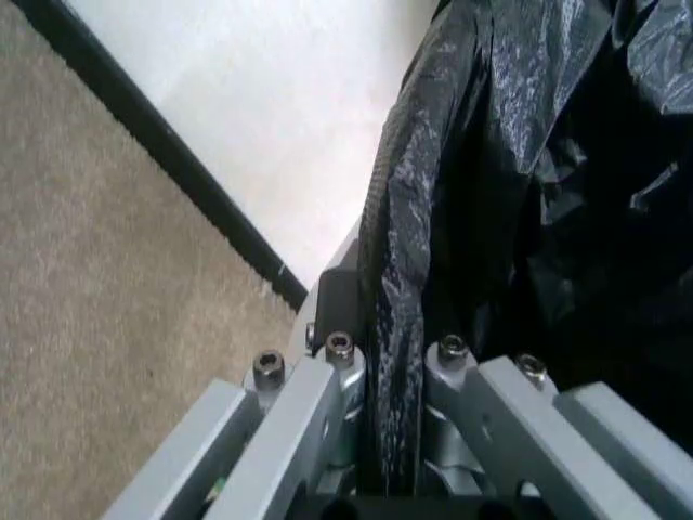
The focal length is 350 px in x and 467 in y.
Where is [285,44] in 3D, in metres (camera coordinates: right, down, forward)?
(-0.061, -0.170, 0.364)

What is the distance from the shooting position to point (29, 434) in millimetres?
315

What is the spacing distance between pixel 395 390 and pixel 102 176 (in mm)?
468

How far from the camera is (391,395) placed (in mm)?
86

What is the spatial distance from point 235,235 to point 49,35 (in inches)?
11.27

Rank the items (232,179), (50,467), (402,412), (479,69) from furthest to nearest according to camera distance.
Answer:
(232,179), (50,467), (479,69), (402,412)

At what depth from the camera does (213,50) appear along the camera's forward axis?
0.378 meters

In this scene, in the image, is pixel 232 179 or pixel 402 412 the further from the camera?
pixel 232 179

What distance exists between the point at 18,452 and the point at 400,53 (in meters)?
0.453

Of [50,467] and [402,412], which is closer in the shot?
[402,412]

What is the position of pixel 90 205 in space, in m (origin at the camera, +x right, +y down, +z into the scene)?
(-0.298, -0.049, 0.406)

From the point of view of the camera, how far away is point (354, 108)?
1.317 feet

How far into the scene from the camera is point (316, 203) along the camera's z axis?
0.505 metres

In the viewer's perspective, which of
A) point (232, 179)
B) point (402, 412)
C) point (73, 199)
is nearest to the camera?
point (402, 412)

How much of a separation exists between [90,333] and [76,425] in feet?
0.238

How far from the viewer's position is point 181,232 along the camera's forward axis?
508 mm

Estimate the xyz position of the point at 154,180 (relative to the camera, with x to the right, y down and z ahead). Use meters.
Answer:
(-0.263, -0.084, 0.483)

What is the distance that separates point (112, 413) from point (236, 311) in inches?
8.27

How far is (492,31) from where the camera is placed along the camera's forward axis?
13.5cm

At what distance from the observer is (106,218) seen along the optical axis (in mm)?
421

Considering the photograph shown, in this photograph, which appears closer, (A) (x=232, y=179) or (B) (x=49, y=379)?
(B) (x=49, y=379)

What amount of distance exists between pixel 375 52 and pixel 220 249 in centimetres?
34.0

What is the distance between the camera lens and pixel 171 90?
1.372 ft
